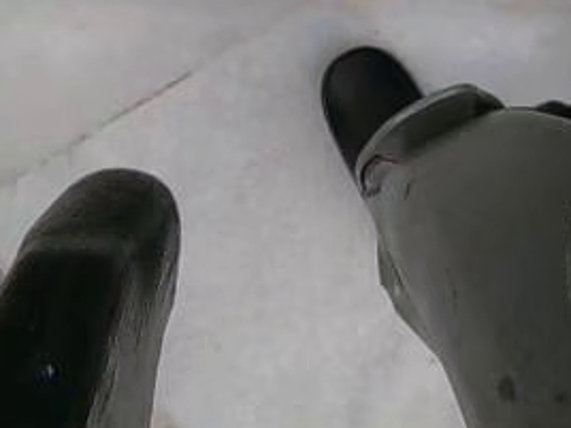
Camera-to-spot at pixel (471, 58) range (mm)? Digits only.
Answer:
627
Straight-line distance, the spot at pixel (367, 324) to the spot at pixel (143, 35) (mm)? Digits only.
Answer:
273
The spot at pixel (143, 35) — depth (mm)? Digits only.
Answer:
631
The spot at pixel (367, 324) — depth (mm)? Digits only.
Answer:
666
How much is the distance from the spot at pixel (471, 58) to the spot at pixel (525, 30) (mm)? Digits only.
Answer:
43
